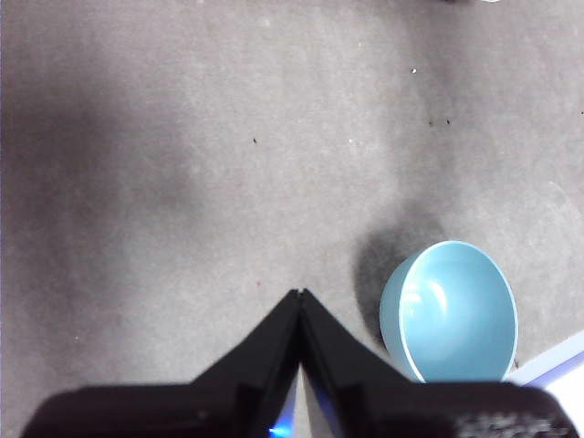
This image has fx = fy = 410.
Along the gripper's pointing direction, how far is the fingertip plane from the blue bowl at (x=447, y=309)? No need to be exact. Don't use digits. two hundred sixteen millimetres
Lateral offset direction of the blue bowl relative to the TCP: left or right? right
